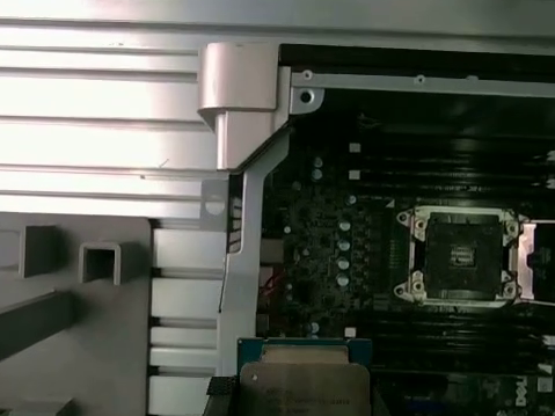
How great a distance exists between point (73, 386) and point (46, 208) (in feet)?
0.477

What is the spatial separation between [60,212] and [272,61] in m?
0.253

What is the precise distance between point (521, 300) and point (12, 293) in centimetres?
39.8

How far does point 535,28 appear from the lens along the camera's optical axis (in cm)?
37.6

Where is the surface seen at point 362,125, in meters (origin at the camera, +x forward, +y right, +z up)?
(0.334, 0.061, 0.059)

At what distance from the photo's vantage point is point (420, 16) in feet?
1.235

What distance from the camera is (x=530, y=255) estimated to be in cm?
33.8

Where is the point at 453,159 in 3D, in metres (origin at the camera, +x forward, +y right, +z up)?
(0.350, 0.134, 0.037)

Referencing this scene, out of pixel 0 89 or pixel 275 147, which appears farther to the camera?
pixel 0 89

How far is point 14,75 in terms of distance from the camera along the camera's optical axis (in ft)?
1.231

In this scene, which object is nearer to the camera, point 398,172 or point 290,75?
point 290,75

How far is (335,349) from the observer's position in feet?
0.517

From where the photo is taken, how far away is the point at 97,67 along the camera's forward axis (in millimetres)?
375

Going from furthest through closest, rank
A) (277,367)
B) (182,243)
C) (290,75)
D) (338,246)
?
(182,243)
(338,246)
(290,75)
(277,367)

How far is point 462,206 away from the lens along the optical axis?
34.9cm

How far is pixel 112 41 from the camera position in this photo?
0.376m

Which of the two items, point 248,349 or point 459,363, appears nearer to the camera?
point 248,349

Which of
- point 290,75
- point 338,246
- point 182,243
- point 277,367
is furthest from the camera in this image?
point 182,243

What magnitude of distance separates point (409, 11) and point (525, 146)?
143 mm

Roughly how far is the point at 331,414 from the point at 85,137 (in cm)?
31.2

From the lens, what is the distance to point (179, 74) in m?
0.375

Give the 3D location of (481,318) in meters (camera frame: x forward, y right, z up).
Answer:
(0.348, 0.155, -0.084)

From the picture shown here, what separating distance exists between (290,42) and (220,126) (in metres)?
0.195
